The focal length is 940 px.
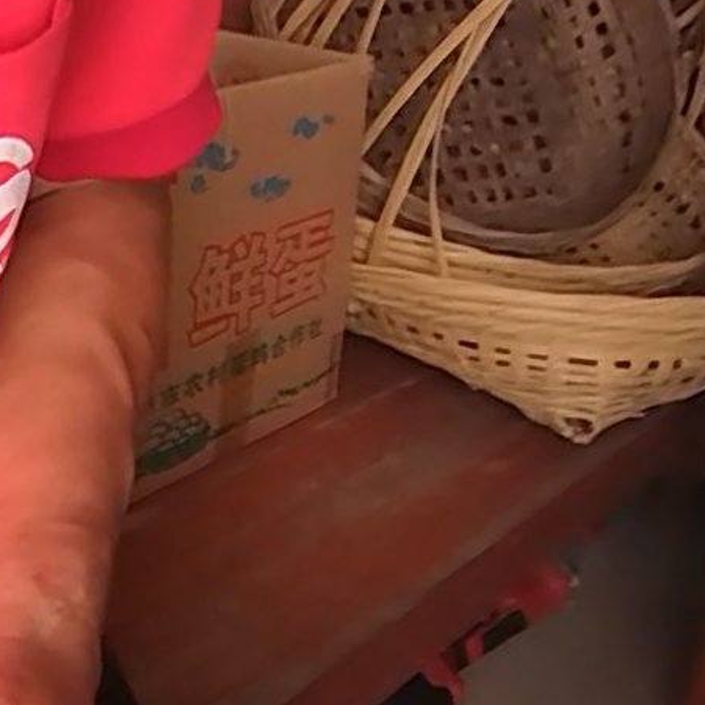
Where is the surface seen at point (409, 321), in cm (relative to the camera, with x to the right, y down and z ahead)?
(4.9, -2.6, 90.8)

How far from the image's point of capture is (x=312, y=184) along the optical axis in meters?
0.803

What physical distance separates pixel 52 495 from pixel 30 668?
2.43 inches

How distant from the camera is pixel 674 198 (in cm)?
117.7

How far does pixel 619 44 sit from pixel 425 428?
0.559 metres

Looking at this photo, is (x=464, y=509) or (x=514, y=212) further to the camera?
(x=514, y=212)

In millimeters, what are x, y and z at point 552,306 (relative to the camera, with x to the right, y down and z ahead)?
(160, -36, 833)

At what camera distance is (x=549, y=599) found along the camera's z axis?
1.128 meters

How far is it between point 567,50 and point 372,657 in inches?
34.48

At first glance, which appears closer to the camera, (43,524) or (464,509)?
(43,524)

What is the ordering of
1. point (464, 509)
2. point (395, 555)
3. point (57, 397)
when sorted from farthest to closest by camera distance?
point (464, 509) → point (395, 555) → point (57, 397)

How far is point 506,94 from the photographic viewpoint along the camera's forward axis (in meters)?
1.239

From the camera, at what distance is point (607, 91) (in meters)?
1.236

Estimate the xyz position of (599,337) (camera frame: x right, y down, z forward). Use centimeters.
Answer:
(19.9, -0.9, 83.6)

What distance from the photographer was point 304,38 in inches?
36.18

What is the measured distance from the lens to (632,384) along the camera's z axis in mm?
852

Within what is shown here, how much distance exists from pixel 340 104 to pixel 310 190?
0.073 m

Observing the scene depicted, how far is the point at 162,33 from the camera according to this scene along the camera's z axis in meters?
0.299

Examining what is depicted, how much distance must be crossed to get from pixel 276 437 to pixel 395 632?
0.869 feet

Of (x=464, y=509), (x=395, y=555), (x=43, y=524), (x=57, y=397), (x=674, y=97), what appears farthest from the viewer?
(x=674, y=97)

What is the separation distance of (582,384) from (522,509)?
122mm

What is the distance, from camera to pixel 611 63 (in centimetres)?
123.0

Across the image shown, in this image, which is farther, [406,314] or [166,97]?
[406,314]
